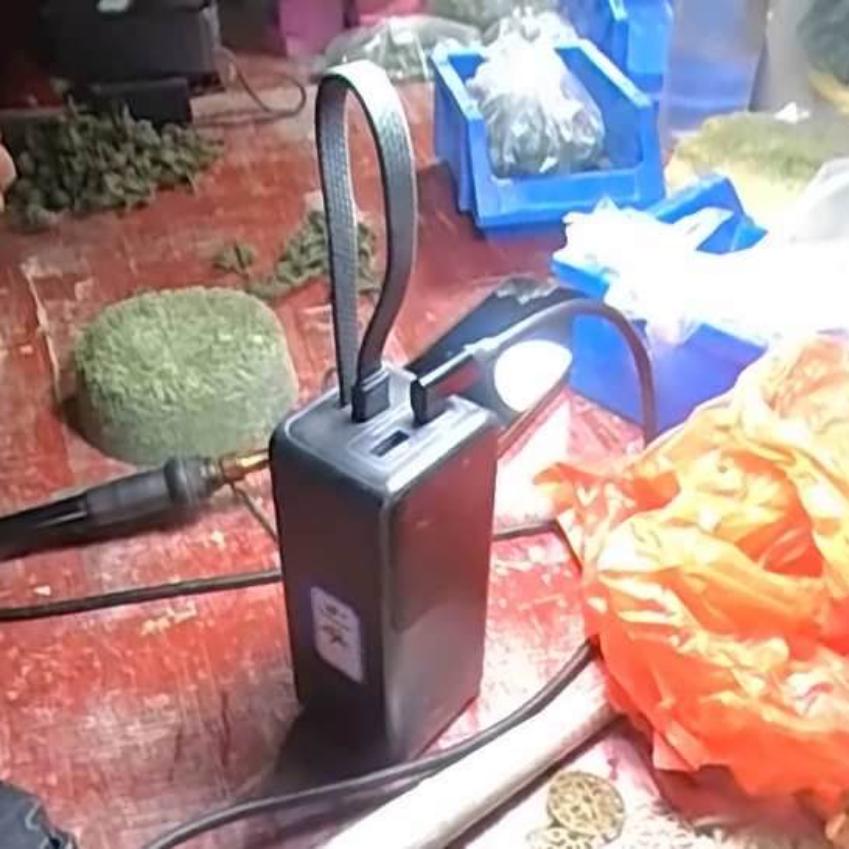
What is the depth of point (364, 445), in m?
0.27
